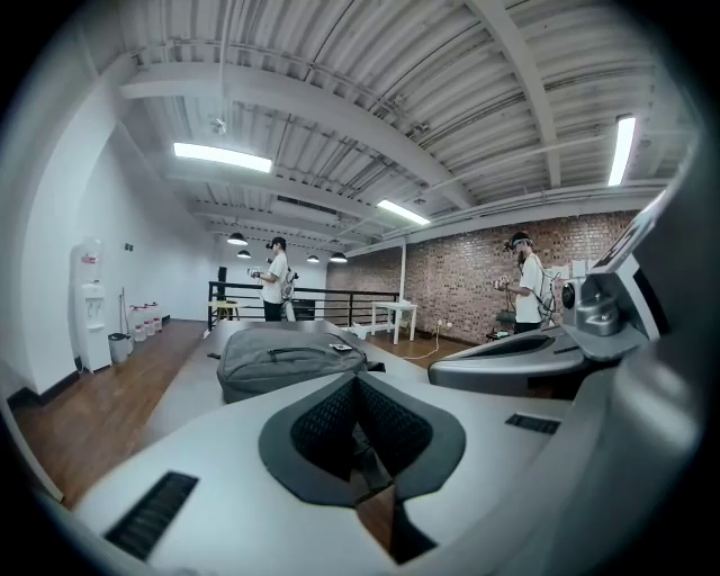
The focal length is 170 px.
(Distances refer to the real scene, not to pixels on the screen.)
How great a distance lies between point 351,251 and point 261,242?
357.3 cm

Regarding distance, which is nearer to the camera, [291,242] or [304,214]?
[304,214]

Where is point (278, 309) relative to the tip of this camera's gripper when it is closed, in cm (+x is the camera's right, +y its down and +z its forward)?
(-107.4, 31.9, 211.9)

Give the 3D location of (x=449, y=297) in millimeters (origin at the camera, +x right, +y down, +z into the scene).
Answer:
(2237, 335, 3673)

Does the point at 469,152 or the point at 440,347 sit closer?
the point at 469,152

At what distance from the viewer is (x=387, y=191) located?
330.0 cm

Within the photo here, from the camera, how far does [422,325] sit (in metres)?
4.21

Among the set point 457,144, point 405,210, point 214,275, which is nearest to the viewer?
point 457,144

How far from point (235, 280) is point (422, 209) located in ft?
21.84

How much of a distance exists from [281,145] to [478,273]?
436.0 centimetres

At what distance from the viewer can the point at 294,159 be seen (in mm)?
2361

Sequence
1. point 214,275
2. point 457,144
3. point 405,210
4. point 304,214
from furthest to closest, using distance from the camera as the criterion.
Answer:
point 214,275 → point 304,214 → point 405,210 → point 457,144

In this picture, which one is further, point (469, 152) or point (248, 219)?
point (248, 219)

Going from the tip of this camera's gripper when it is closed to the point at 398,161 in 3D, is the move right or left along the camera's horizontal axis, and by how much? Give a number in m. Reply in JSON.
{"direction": "right", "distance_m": 0.584}

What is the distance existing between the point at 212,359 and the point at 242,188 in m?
4.14

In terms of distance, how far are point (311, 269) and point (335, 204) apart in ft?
11.08

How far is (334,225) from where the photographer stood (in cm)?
552.1

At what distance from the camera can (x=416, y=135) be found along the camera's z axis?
177.5cm

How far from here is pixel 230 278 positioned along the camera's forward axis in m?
5.48

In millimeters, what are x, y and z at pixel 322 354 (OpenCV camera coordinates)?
(-98, 217, 484)

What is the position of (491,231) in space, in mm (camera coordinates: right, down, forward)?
(2905, -1116, 2942)

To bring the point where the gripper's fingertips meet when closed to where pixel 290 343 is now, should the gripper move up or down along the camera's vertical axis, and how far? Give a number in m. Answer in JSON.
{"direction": "down", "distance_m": 0.131}

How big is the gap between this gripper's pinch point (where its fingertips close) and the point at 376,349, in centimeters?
75.2

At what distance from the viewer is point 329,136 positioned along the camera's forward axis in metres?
1.89

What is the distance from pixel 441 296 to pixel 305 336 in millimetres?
4011

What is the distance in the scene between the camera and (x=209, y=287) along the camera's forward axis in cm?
244.7

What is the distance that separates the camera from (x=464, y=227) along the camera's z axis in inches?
135.56
